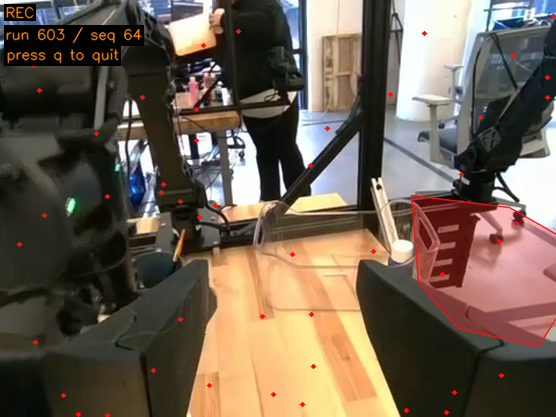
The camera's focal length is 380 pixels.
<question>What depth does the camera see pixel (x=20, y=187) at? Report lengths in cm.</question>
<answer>17.4cm</answer>
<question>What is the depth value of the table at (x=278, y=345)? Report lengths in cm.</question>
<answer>50.0cm</answer>
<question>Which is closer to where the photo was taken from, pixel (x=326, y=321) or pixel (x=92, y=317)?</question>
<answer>pixel (x=92, y=317)</answer>
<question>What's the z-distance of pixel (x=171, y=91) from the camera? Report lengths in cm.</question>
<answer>50.8cm</answer>
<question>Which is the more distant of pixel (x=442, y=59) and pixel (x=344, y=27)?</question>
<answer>pixel (x=344, y=27)</answer>
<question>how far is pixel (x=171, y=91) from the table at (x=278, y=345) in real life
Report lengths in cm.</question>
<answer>37.4cm</answer>
